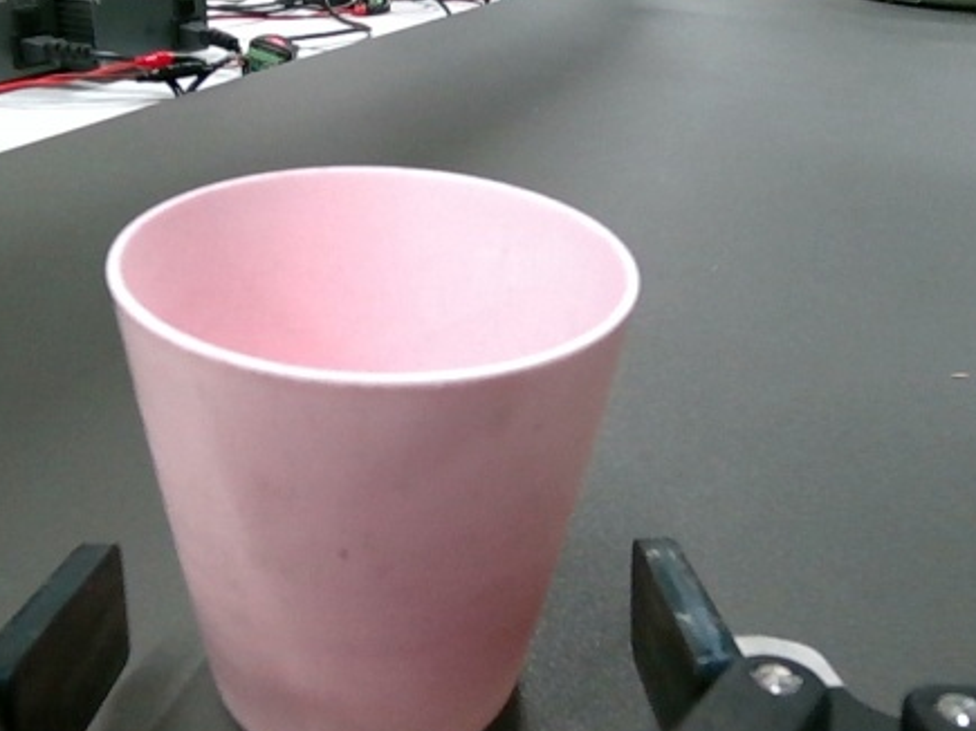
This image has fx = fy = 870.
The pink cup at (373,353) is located 0.047 metres from the end effector's fingertips.
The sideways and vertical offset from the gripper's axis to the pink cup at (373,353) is 0.002 metres left and 0.046 metres up.
